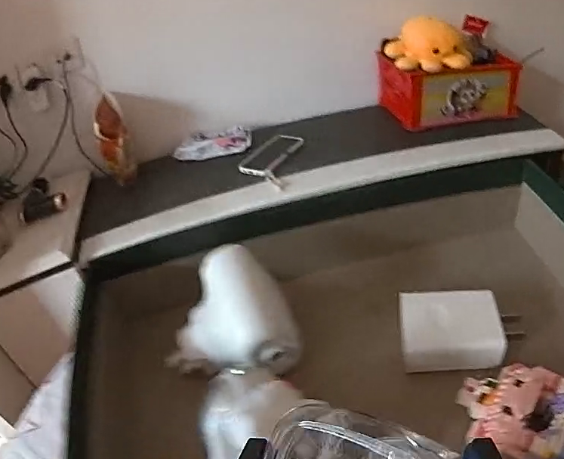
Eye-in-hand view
pixel 18,351 z distance from camera	97.7 cm
pixel 317,200 z distance from camera	26.5 cm
pixel 39,41 z distance from camera	96.5 cm
pixel 202,113 z distance from camera	118.9 cm
pixel 201,161 z distance from camera	113.7 cm
pixel 312,43 z distance from camera	114.3 cm
